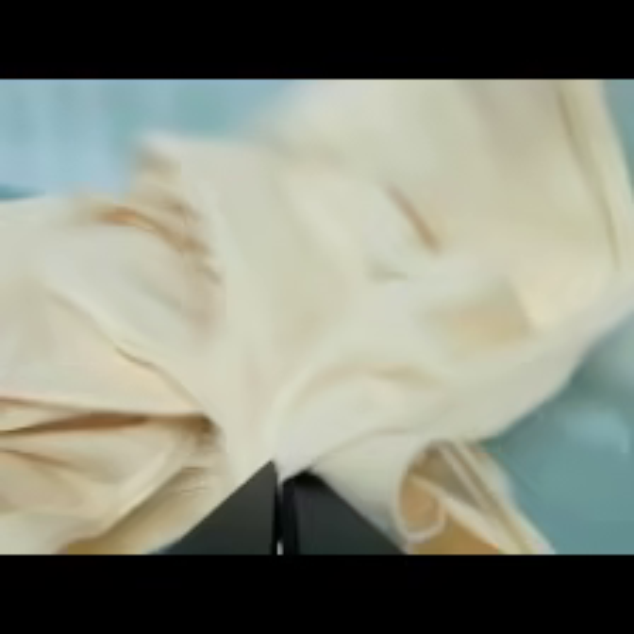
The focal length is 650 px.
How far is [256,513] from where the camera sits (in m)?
0.152

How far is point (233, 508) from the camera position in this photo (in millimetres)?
154

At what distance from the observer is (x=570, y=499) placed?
0.255m

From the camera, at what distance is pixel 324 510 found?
153 millimetres

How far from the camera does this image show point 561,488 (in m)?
0.257

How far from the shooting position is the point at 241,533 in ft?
0.460

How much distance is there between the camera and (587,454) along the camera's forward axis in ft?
0.816
